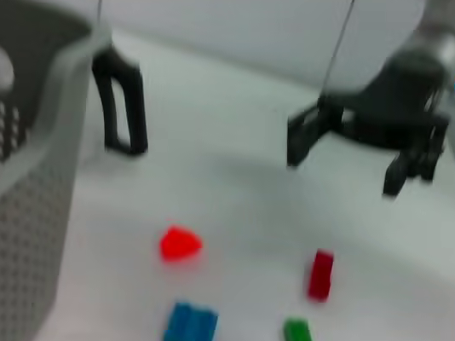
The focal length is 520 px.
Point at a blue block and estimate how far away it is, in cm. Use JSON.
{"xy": [192, 325], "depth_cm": 34.7}
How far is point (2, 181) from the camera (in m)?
0.195
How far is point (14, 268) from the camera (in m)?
0.243
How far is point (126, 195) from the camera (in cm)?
47.4
